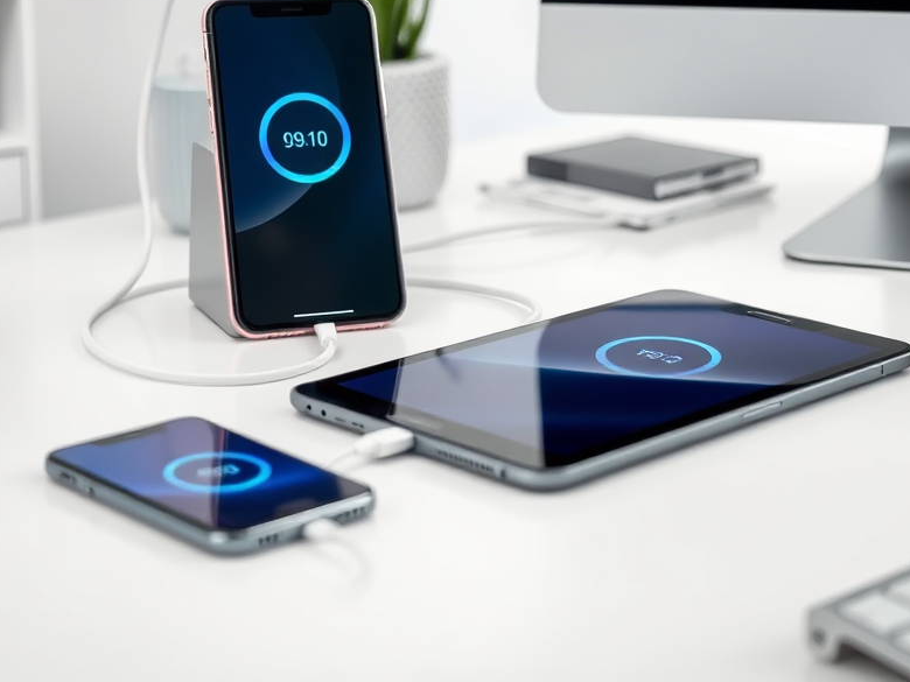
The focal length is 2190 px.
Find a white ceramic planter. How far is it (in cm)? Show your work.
Position in the image: (418, 127)
Endpoints: (418, 57), (419, 205)
Size in pixels = √((419 − 418)² + (205 − 57)²) = 148 px
True size ≈ 8.0 cm
Depth = focal length × true size ÷ size in pixels = 2190 × 8.0 ÷ 148 = 118.4 cm
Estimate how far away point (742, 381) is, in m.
0.873
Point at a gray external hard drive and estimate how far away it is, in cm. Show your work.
Position in the image: (642, 167)
Endpoints: (527, 164), (756, 171)
Size in pixels = √((756 − 527)² + (171 − 164)²) = 229 px
True size ≈ 12.8 cm
Depth = focal length × true size ÷ size in pixels = 2190 × 12.8 ÷ 229 = 122.4 cm
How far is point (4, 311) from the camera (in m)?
1.005
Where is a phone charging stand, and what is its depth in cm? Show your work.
Position in the image: (208, 241)
Endpoints: (196, 141), (225, 332)
Size in pixels = √((225 − 196)² + (332 − 141)²) = 193 px
True size ≈ 8.6 cm
Depth = focal length × true size ÷ size in pixels = 2190 × 8.6 ÷ 193 = 97.6 cm
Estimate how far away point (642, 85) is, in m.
1.133
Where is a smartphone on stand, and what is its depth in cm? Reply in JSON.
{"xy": [301, 164], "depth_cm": 96.8}
